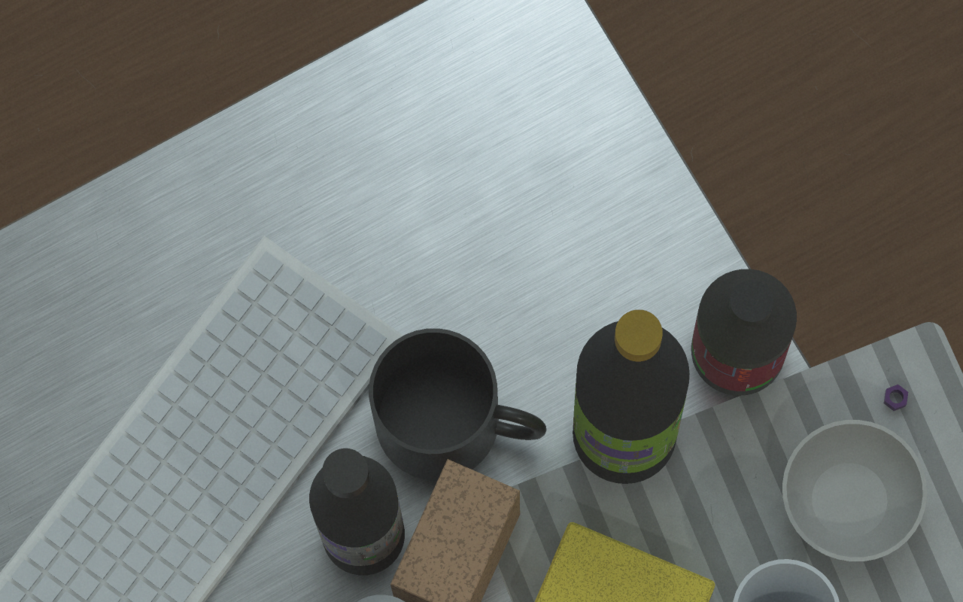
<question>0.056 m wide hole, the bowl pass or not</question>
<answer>no</answer>
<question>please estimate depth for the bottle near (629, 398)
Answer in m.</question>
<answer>2.04</answer>
